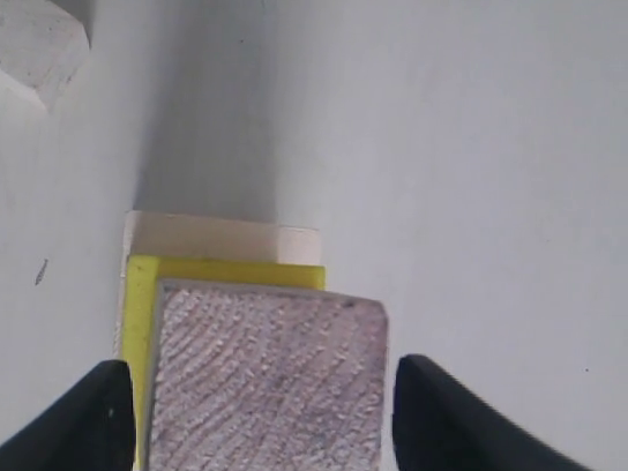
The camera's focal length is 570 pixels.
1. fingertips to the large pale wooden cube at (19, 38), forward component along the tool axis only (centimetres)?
17.3 cm
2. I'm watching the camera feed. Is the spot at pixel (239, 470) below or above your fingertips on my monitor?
below
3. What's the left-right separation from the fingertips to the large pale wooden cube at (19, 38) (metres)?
left by 0.106 m
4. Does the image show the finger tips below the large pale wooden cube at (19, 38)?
yes
